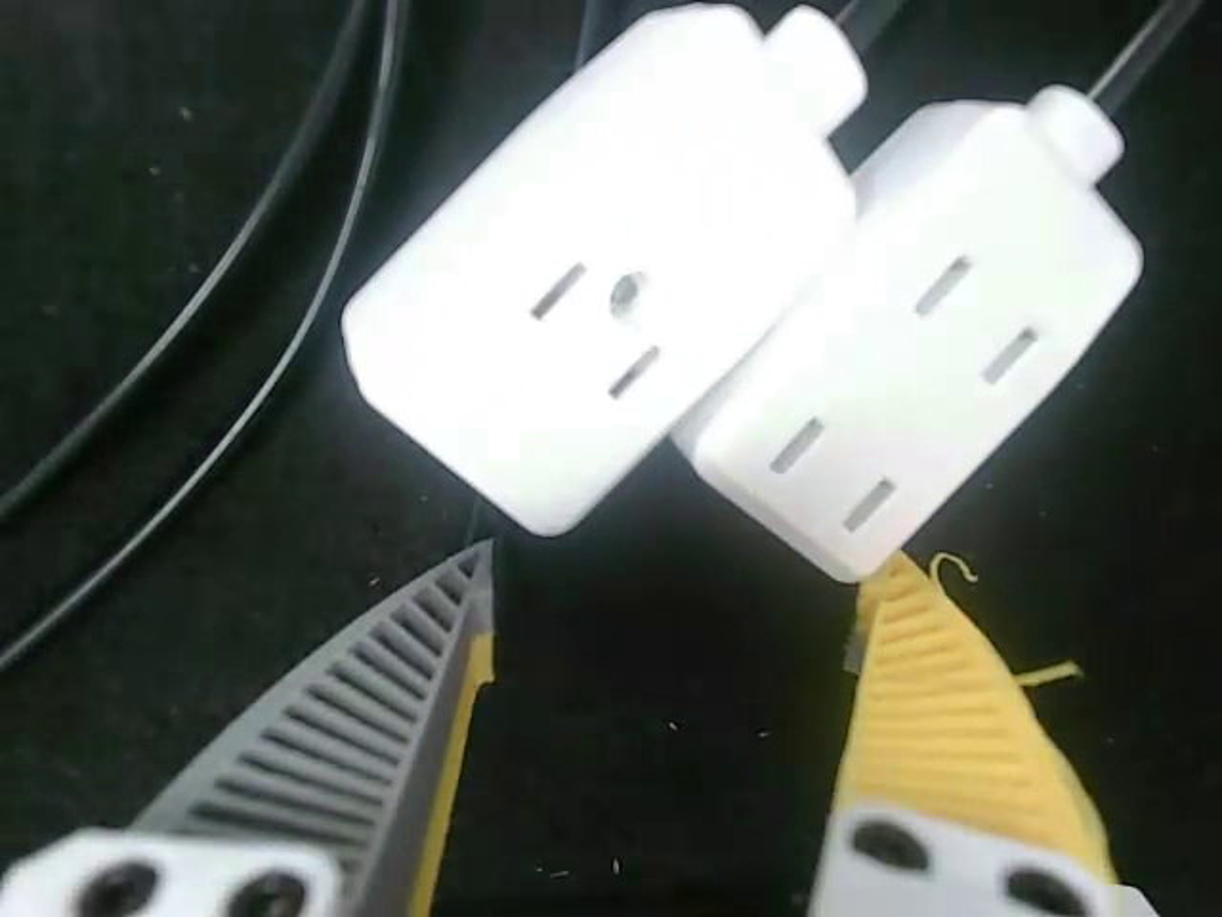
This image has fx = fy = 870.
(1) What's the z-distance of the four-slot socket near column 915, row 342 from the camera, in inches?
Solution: The depth is 3.6 inches.
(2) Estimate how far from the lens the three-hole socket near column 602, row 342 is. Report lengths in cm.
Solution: Approximately 8.8 centimetres.
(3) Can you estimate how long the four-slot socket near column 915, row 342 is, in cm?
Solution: It's about 5.7 centimetres long.
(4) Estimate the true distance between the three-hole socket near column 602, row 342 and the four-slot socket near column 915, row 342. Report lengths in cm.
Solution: Best guess: 3.4 centimetres.
